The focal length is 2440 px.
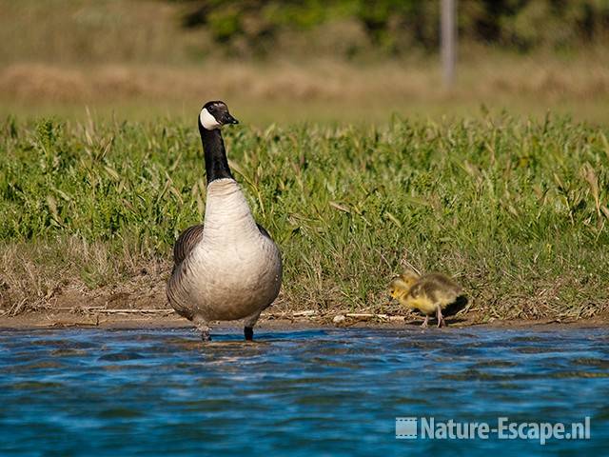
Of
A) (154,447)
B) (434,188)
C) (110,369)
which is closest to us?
(154,447)

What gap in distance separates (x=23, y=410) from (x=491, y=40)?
64.0 m

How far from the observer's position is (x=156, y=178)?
74.1ft

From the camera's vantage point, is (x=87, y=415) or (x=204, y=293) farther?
(x=204, y=293)

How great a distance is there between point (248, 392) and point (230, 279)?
4.84 feet

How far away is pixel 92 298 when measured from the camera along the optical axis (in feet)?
62.7

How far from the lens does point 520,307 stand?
1803 cm

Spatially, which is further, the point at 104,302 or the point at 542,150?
the point at 542,150

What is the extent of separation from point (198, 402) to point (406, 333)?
3.92m

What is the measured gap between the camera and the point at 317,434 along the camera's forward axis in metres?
12.4

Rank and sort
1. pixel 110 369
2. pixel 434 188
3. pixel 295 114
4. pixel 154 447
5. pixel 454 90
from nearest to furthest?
1. pixel 154 447
2. pixel 110 369
3. pixel 434 188
4. pixel 295 114
5. pixel 454 90

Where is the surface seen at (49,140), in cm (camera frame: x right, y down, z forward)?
(-257, -89, 2466)

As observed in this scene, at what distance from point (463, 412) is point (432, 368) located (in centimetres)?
198

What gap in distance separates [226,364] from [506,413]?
9.91 feet

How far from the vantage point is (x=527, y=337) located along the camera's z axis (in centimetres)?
1678

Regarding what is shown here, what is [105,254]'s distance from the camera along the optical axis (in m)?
19.5

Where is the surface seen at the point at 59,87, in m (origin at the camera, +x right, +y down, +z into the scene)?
(-5.62, -3.24, 55.94)

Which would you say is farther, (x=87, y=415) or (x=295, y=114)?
(x=295, y=114)

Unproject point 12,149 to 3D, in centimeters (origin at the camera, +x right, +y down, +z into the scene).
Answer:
(-318, -86, 2661)

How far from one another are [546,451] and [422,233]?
26.8 feet

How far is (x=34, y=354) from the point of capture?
53.0ft

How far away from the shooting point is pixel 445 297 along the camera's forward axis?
17.0 metres

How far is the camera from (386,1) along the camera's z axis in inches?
2803
